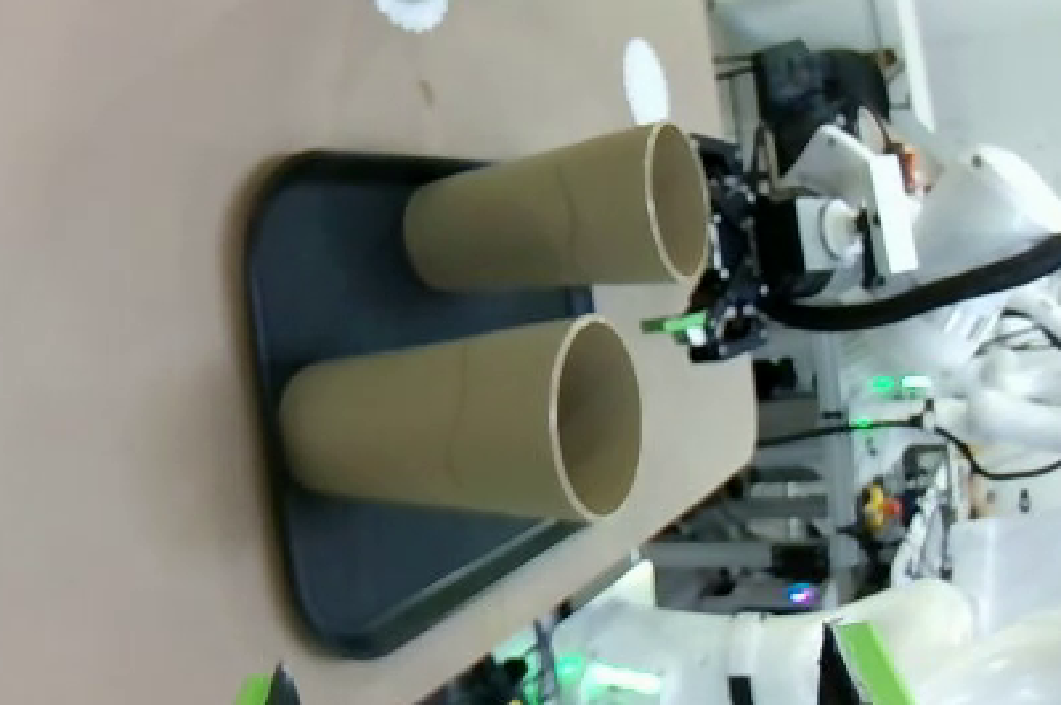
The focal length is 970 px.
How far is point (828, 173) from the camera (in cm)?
64.4
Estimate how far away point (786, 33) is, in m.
3.606
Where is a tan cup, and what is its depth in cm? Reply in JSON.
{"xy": [515, 422], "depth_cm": 36.5}
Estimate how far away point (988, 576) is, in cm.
208.7
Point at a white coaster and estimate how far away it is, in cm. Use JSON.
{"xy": [415, 14], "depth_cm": 57.9}
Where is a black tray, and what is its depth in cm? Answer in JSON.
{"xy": [380, 571], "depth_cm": 50.5}
